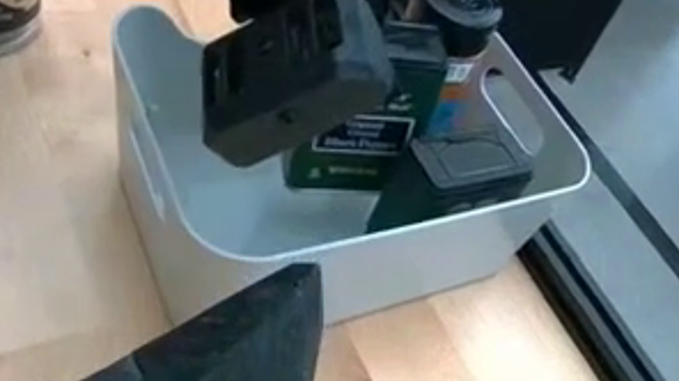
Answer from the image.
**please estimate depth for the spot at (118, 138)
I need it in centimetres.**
~34.9 centimetres

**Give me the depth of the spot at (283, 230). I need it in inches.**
~14.7 inches

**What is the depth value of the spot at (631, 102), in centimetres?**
~203.8 centimetres

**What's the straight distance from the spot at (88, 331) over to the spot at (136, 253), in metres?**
~0.042 metres

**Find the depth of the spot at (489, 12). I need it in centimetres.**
~35.1 centimetres

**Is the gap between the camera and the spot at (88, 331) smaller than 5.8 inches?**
No

